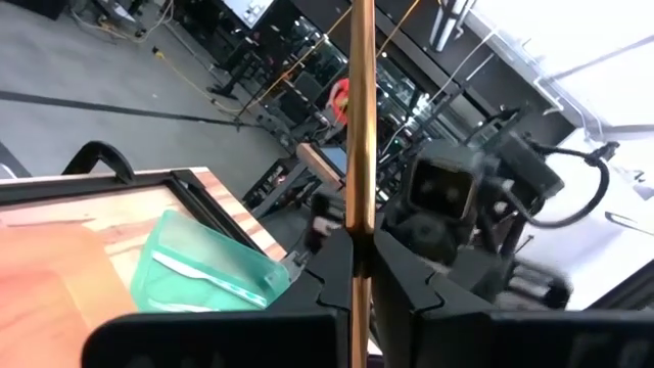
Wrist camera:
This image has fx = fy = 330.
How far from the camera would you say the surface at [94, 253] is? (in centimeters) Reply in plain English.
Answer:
The camera is 38 cm from the surface at [94, 253].
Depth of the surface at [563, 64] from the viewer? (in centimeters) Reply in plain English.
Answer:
It's roughly 394 cm from the lens.
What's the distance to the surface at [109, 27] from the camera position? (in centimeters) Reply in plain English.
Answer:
Maybe 338 cm.
